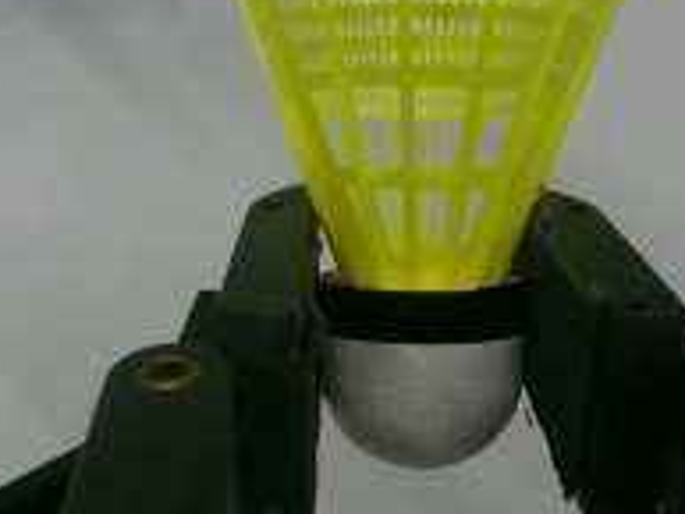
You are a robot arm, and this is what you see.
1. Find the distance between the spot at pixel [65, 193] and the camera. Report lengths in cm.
22.2 cm.
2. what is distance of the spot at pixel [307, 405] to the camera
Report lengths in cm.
7.5 cm.
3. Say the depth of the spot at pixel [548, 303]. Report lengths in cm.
8.3 cm.
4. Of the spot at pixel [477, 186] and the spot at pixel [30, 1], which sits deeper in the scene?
The spot at pixel [30, 1].
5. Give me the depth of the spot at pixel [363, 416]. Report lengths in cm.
8.4 cm.
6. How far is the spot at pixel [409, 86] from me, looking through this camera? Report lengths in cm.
6.5 cm.
